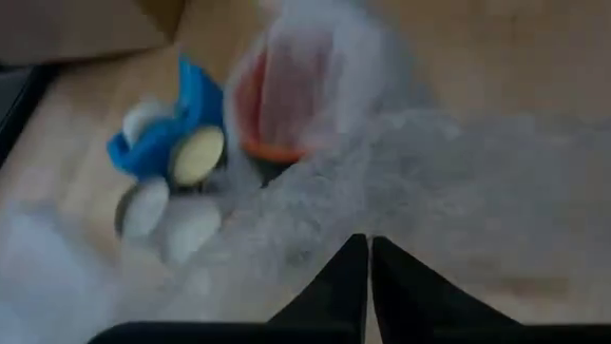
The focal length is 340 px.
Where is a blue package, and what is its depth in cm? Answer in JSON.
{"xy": [144, 159], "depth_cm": 29.8}
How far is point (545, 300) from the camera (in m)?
0.195
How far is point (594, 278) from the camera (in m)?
0.191
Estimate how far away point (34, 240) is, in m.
0.301
